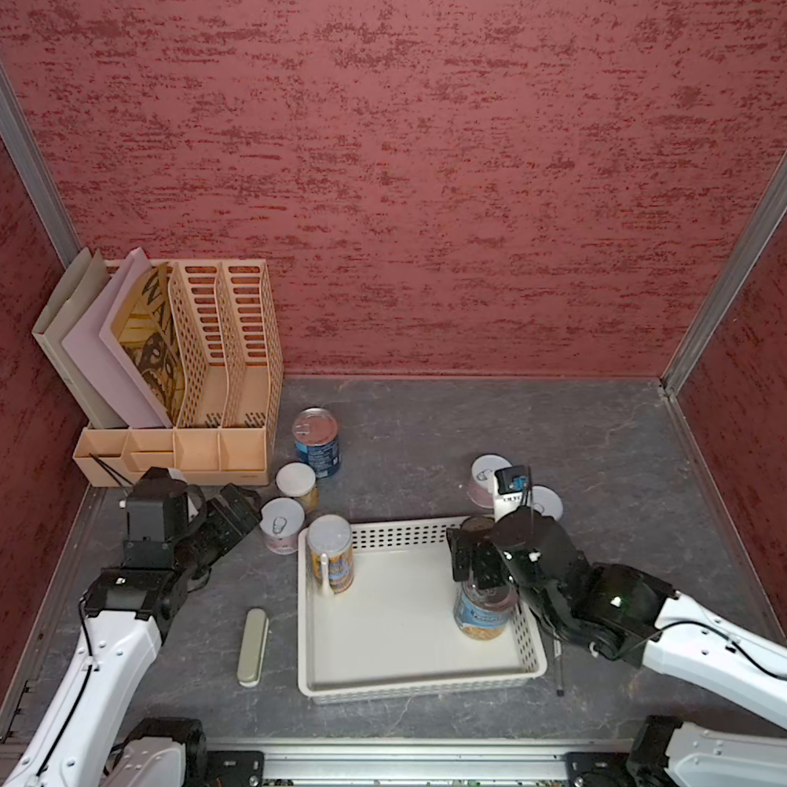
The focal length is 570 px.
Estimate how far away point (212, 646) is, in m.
0.871
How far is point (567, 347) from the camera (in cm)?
120.6
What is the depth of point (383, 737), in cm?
79.7
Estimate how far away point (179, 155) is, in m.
0.895
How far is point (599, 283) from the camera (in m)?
1.088
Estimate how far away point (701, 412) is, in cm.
117.9
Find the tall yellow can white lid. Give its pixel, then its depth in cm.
(329, 534), 83.4 cm
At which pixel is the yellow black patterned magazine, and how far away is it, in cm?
(151, 332), 101.4 cm
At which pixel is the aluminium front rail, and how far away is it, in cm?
(345, 783), 76.6 cm
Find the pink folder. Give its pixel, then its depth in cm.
(96, 344), 88.1 cm
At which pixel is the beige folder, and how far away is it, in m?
(89, 272), 0.966 m
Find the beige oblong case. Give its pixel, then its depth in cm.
(257, 623), 85.7 cm
